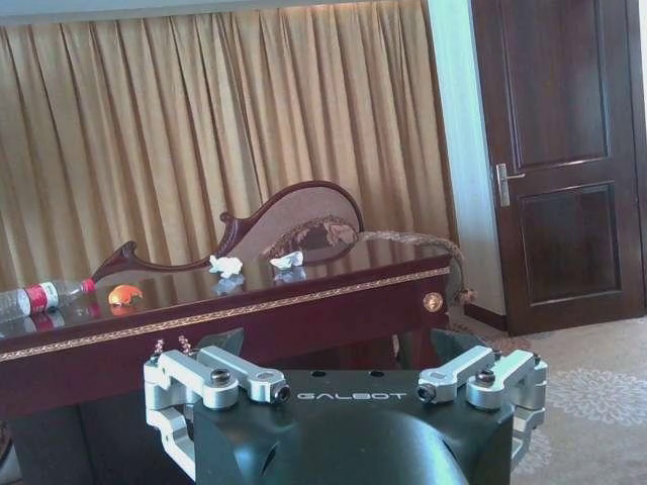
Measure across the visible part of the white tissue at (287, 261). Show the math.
Physical size ~ 7.0 cm
Edge pixels: (274, 266), (302, 257)
Size in the image = sqrt((302 - 274)**2 + (266 - 257)**2) = 29 px
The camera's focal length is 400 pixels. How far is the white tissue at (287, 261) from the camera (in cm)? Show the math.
Distance = focal length * physical size / size in the image = 400 * 7.0 / 29 = 96.6 cm
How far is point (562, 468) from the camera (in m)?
1.240
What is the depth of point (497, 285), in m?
2.332
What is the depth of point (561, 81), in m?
2.148
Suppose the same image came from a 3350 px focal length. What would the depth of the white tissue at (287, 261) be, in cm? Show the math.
Distance = focal length * physical size / size in the image = 3350 * 7.0 / 29 = 808.6 cm
